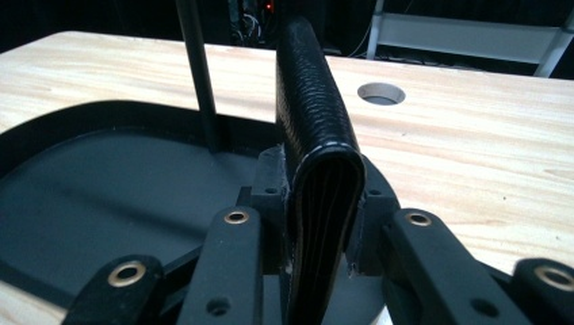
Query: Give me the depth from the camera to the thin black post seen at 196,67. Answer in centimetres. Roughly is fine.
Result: Approximately 20 centimetres
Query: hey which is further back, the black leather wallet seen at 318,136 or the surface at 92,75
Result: The surface at 92,75
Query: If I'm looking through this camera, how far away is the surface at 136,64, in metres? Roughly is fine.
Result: Approximately 0.40 metres
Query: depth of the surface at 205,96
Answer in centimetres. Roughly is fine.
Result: Approximately 21 centimetres
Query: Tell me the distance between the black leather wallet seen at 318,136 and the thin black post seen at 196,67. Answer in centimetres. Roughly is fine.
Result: Approximately 15 centimetres
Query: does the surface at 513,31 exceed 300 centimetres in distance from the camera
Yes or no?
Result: No
